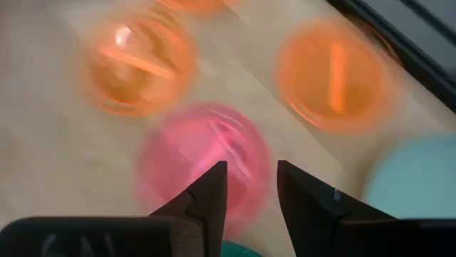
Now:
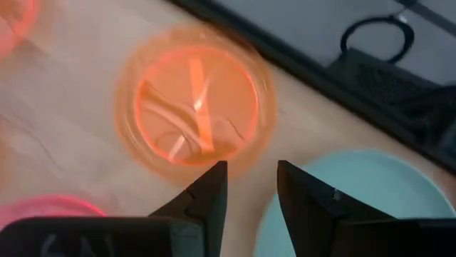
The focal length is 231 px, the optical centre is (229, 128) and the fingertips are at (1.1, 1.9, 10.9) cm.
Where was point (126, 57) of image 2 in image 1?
[288, 31]
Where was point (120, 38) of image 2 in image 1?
[286, 17]
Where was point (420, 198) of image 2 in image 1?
out of view
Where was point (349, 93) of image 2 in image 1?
out of view
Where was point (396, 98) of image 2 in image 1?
out of view
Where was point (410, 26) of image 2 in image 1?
out of view
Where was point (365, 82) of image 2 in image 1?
out of view
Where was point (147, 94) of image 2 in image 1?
[299, 59]
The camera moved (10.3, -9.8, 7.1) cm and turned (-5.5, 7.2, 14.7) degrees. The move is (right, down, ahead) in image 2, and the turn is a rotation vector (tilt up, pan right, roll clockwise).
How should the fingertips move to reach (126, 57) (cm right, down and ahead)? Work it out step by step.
Same point in image 1: (288, 31)
Lens distortion: small
With the camera's turn undone = (288, 31) rotated by (5.5, -7.2, -14.7) degrees = (230, -3)
Parallax in x = 230 - 126 = 104 px
Pixels from centre = 230 - 229 = 1 px
Depth = (focal length * move right - pixels from centre * move ahead) / parallax = (231 * 10.3 - 1 * 7.1) / 104 = (2379.3 - 7.1) / 104 = 2372.2 / 104 = 22.8 cm
Right of the camera = (x - centre x) * depth / focal length = (126 - 229) * 22.8 / 231 = -10.2 cm
Down from the camera = (y - centre y) * depth / focal length = (57 - 128) * 22.8 / 231 = -7.0 cm
Offset = (right, down, depth) - fingertips = (-10.2, -7.0, 22.8) - (1.1, 1.9, 10.9) = (-11.3, -8.9, 11.9) cm
If I closed now, would that point be between the fingertips? no
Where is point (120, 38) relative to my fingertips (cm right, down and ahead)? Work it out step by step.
Same point in image 1: (286, 17)
Lens distortion: small
With the camera's turn undone = (286, 17) rotated by (5.5, -7.2, -14.7) degrees = (225, -17)
Parallax in x = 225 - 120 = 105 px
Pixels from centre = 225 - 229 = -4 px
Depth = (focal length * move right - pixels from centre * move ahead) / parallax = (231 * 10.3 - (-4) * 7.1) / 105 = (2379.3 - (-28.4)) / 105 = 2407.7 / 105 = 22.9 cm
Right of the camera = (x - centre x) * depth / focal length = (120 - 229) * 22.9 / 231 = -10.8 cm
Down from the camera = (y - centre y) * depth / focal length = (38 - 128) * 22.9 / 231 = -8.9 cm
Offset = (right, down, depth) - fingertips = (-10.8, -8.9, 22.9) - (1.1, 1.9, 10.9) = (-11.9, -10.8, 12.0) cm
If I closed now, would that point be between the fingertips? no
